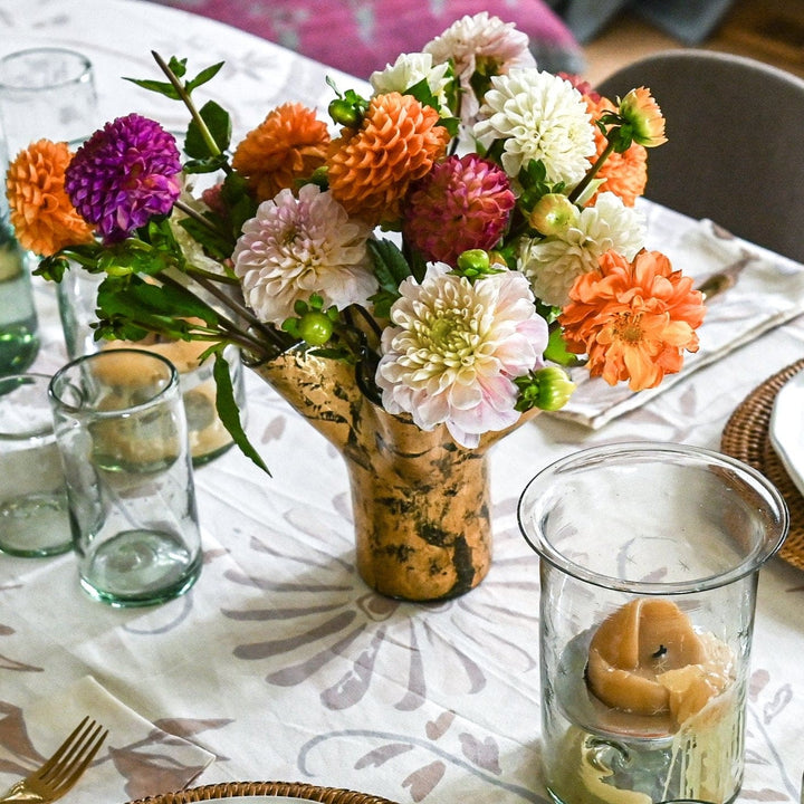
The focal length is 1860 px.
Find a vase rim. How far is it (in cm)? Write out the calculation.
Location: (642, 457)
Endpoints: (517, 506), (787, 519)
Apparent size = sqrt((787 - 517)^2 + (519 - 506)^2) = 270 px
Actual size ≈ 14.6 cm
Distance = focal length * actual size / apparent size = 1860 * 14.6 / 270 = 100.6 cm
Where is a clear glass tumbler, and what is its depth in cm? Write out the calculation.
Location: (128, 477)
Endpoints: (108, 352), (146, 604)
Apparent size = sqrt((146 - 108)^2 + (604 - 352)^2) = 255 px
Actual size ≈ 16.5 cm
Distance = focal length * actual size / apparent size = 1860 * 16.5 / 255 = 120.4 cm
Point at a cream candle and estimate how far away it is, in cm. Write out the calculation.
Location: (656, 661)
Endpoints: (590, 645), (728, 679)
Apparent size = sqrt((728 - 590)^2 + (679 - 645)^2) = 142 px
Actual size ≈ 7.5 cm
Distance = focal length * actual size / apparent size = 1860 * 7.5 / 142 = 98.2 cm
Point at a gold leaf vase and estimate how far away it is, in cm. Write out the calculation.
Location: (398, 484)
Endpoints: (295, 350), (474, 586)
Apparent size = sqrt((474 - 295)^2 + (586 - 350)^2) = 296 px
Actual size ≈ 18.1 cm
Distance = focal length * actual size / apparent size = 1860 * 18.1 / 296 = 113.7 cm
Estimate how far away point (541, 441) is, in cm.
133.6
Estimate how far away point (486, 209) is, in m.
0.980
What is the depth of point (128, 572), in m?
1.210
